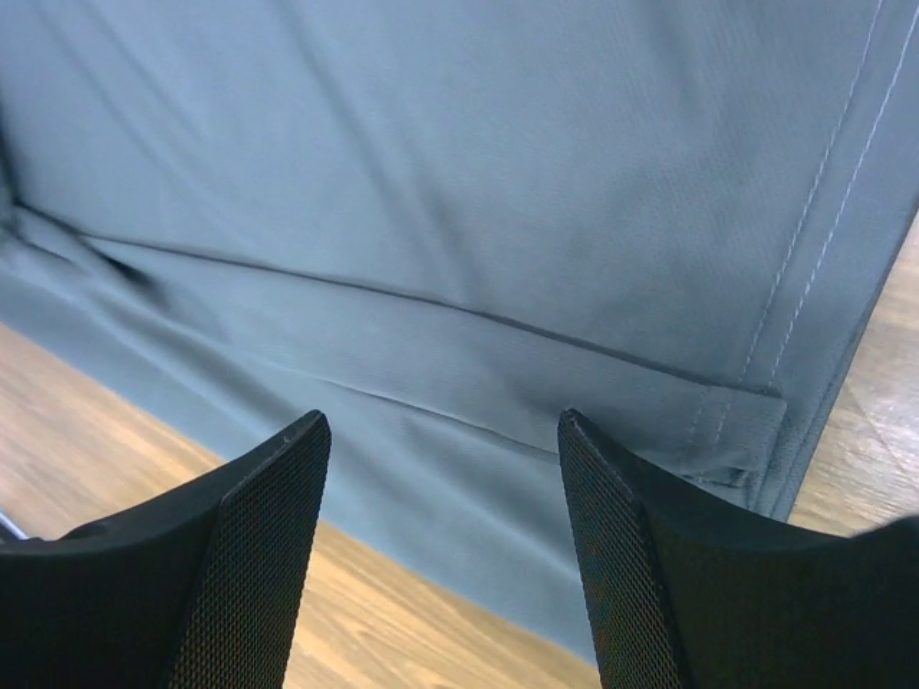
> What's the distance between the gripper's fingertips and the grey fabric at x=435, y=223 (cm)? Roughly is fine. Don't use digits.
six centimetres
